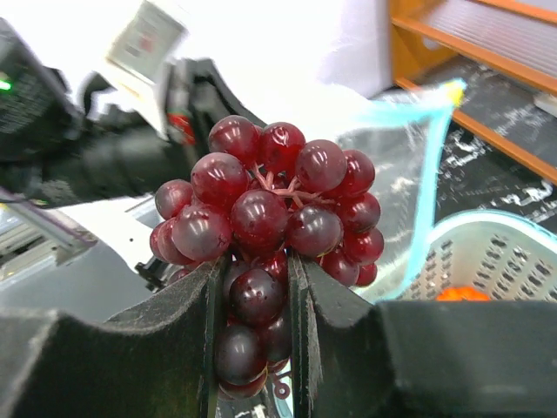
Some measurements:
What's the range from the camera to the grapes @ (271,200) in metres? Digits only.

0.111

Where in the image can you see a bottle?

bottle not found

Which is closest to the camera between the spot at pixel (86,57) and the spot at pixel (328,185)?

spot at pixel (328,185)

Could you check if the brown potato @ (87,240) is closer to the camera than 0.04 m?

brown potato not visible

